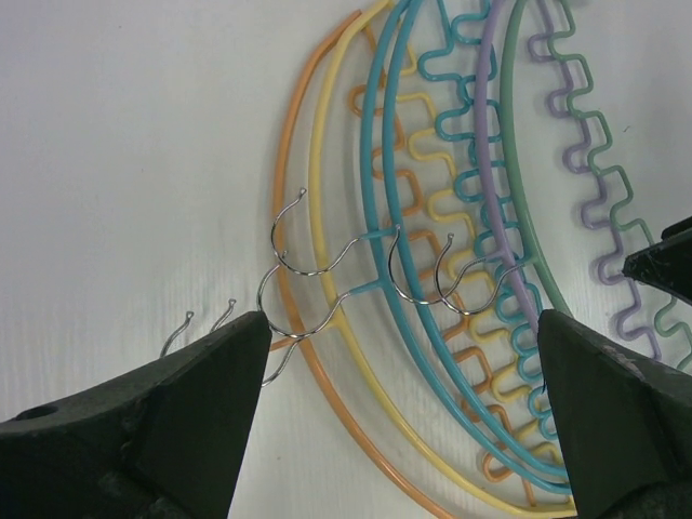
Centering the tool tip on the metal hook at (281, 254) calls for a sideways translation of 81 millimetres to the left.
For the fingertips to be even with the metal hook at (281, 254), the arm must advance 121 millimetres.
